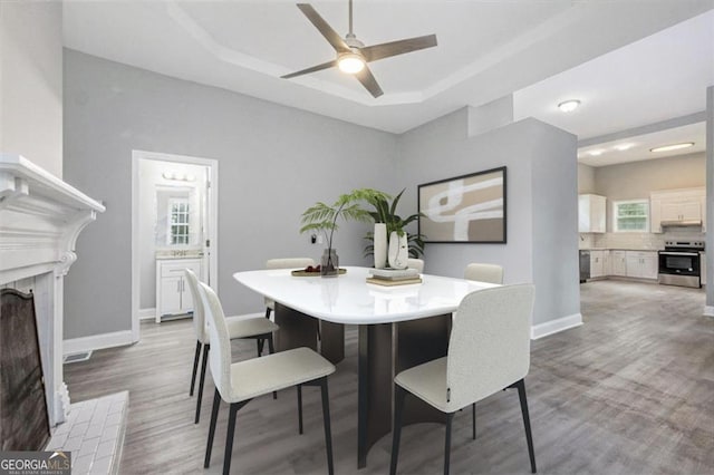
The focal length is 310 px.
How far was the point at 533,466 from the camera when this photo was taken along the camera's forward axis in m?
1.40

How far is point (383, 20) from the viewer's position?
8.96 ft

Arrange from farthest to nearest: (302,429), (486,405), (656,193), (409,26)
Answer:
(656,193) > (409,26) > (486,405) > (302,429)

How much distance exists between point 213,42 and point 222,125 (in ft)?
3.04

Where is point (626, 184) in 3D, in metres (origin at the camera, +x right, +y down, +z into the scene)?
(6.85, -1.35, 7.85)

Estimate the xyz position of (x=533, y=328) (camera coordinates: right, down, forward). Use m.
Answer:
(1.93, 0.99, 3.38)

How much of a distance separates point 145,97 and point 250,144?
114 cm

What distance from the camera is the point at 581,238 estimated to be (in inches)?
314

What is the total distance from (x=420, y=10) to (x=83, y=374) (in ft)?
13.2

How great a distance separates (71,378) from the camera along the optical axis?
2346mm

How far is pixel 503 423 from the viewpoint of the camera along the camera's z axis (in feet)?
5.94

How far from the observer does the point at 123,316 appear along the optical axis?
10.3 feet

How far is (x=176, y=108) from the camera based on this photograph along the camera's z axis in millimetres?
3451

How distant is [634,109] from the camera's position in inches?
192

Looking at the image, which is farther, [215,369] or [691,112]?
[691,112]

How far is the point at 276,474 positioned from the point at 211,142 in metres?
3.42

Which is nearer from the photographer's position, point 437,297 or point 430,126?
point 437,297

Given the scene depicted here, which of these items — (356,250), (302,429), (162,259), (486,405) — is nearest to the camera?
(302,429)

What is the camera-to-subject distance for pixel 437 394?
3.97ft

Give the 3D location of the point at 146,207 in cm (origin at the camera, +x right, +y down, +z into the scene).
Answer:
(-305, -43, 447)

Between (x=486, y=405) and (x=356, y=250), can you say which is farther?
(x=356, y=250)

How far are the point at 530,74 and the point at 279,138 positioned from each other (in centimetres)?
304

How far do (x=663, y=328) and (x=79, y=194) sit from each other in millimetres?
5517
